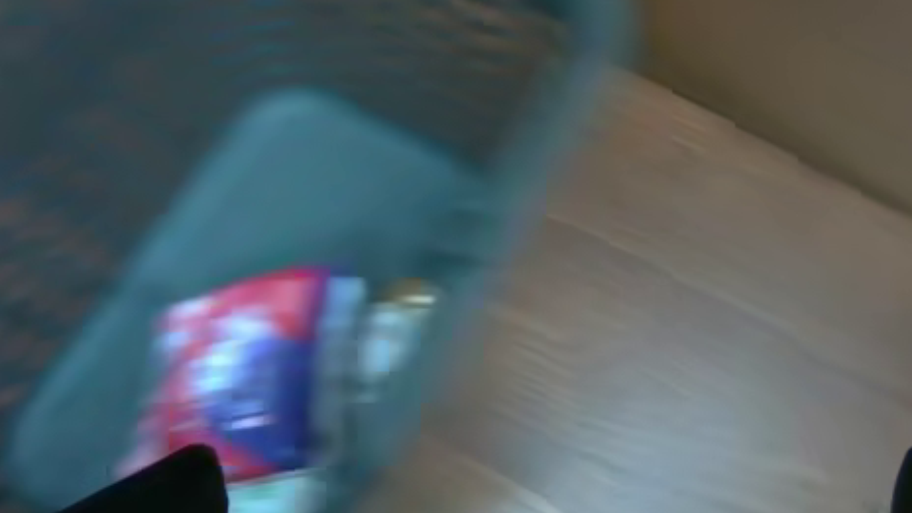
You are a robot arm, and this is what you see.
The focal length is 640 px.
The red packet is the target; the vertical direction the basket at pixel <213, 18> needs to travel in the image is down.
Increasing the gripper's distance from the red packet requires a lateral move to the right.
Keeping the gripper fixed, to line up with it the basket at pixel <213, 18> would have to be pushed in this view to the right.
